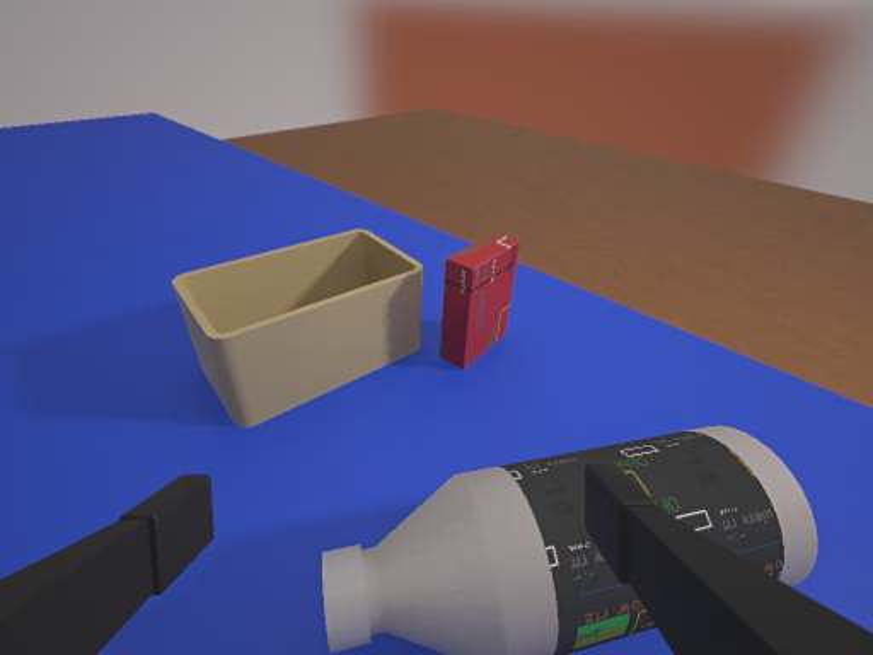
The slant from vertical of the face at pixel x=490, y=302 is 0 degrees.
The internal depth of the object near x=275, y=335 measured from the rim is 0.06 m.
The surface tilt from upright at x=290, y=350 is 0 degrees.
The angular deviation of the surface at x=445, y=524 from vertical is 59 degrees.
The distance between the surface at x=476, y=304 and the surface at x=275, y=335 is 0.12 m.
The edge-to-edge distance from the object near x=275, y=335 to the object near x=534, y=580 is 0.11 m.
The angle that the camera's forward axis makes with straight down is 55 degrees.
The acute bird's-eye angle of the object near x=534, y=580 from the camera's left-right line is 14 degrees.
